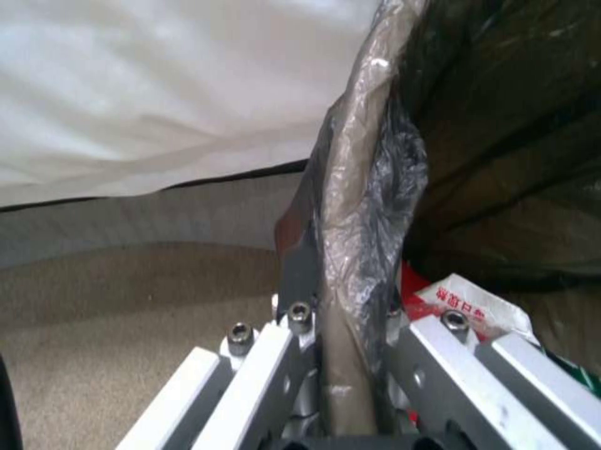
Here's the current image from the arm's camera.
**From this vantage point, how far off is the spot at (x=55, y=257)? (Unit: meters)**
0.565 meters, roughly.

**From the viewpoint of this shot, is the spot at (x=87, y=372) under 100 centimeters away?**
yep

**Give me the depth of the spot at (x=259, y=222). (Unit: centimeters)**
I'd estimate 52.8 centimeters.

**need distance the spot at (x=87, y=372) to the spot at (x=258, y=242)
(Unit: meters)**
It comes to 0.313 meters.

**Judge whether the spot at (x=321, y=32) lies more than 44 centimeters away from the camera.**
nope

